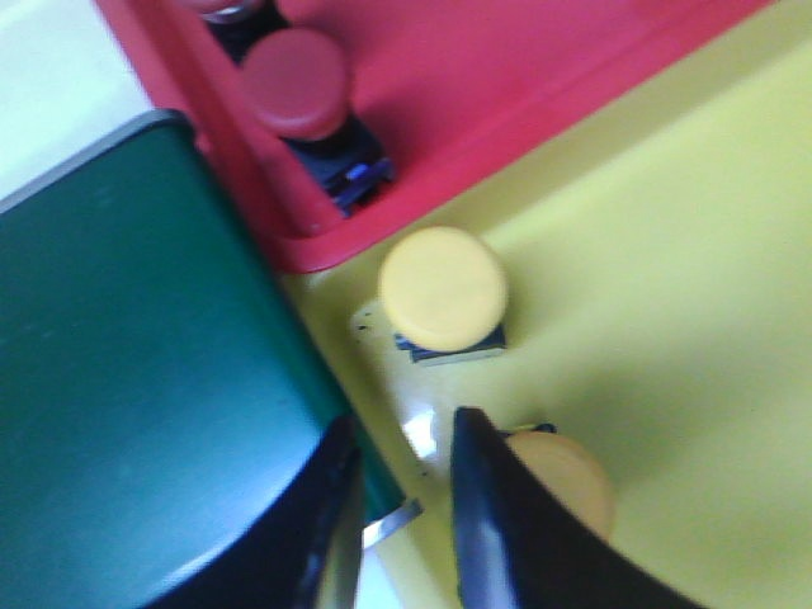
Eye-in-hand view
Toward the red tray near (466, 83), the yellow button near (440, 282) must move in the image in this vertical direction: up.
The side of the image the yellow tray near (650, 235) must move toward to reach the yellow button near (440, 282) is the left.
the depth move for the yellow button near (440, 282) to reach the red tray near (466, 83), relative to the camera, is farther
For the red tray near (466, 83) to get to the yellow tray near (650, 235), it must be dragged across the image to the right.
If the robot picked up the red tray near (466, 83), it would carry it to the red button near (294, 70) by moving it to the left in the frame.
